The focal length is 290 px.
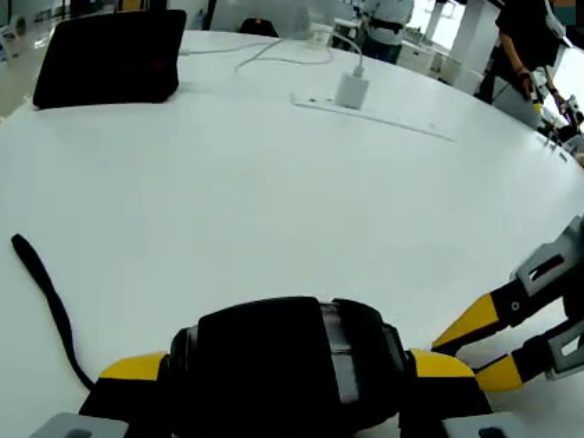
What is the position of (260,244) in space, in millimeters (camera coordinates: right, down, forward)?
(-23, 19, 214)

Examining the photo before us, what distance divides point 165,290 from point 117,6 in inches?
233.42

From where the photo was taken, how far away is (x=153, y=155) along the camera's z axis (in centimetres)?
26.6

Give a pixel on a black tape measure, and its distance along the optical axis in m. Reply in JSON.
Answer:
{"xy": [280, 373], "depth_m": 0.070}

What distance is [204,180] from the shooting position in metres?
0.253

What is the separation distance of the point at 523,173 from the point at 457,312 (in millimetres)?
509

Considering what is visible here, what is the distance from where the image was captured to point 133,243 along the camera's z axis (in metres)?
0.190

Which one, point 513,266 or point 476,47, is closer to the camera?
point 513,266

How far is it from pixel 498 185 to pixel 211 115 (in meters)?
0.454

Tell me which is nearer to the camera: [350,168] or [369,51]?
[350,168]

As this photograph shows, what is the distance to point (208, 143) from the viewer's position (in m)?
0.298

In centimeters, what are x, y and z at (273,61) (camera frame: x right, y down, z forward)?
(-4.1, -35.7, 59.9)

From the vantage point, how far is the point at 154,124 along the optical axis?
31.1 cm

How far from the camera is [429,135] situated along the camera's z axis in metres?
0.464

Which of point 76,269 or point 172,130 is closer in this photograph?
point 76,269

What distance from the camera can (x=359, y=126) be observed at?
409 millimetres

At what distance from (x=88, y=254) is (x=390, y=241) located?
241mm

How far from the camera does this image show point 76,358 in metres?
0.121
